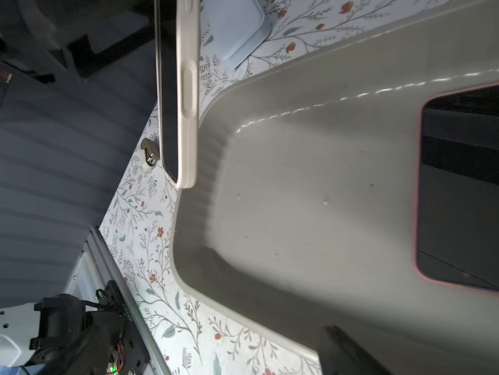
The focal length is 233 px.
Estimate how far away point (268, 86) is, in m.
0.281
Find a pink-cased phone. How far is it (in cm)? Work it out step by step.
Position in the image: (487, 186)
Edge pixels: (487, 88), (487, 289)
Span in pixels = 289 - 88 = 201 px
Real span ≈ 14.7 cm
Distance from the camera = focal length × real span / span in pixels = 233 × 14.7 / 201 = 17.0 cm
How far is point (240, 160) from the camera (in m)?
0.348
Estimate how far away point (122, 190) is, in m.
0.595
